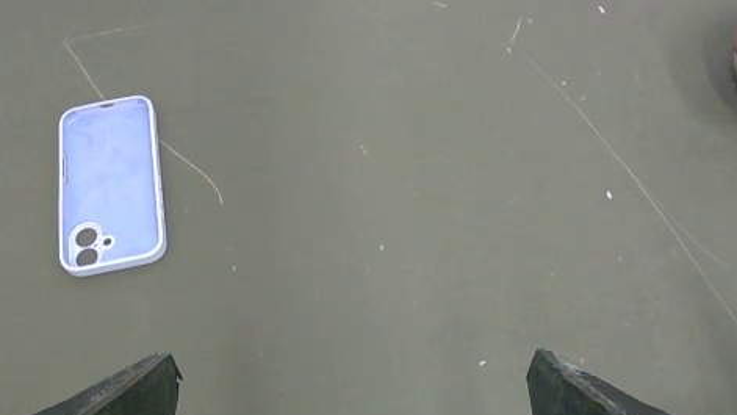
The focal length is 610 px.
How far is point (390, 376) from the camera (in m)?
0.393
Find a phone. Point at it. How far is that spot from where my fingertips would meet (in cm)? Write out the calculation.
Where the fingertips would meet: at (349, 368), depth ≈ 14.9 cm
Phone: at (110, 162), depth ≈ 47.8 cm
Ahead = object depth - fingertip depth = 47.8 - 14.9 = 32.9 cm
Right of the fingertips ≈ -18.6 cm
Down from the fingertips ≈ -11.9 cm
Straight-line distance = sqrt(ahead^2 + right^2 + down^2) = sqrt(32.9^2 + (-18.6)^2 + (-11.9)^2) = 39.6 cm
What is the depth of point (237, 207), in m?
0.456
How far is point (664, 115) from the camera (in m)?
0.464
